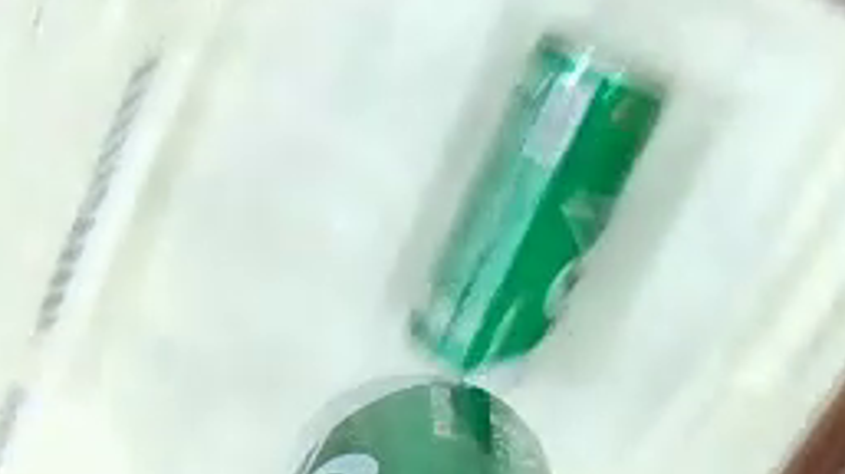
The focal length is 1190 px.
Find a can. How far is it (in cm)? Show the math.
Pixel: (580, 116)
Edges: (472, 182), (593, 243)
Span in the image = √((593 − 472)² + (243 − 182)²) = 136 px
Real span ≈ 4.8 cm
Distance from the camera = focal length × real span ÷ span in the image = 1190 × 4.8 ÷ 136 = 42.0 cm
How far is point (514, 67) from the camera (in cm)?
44.2
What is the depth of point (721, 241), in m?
0.446
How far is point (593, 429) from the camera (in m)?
0.481
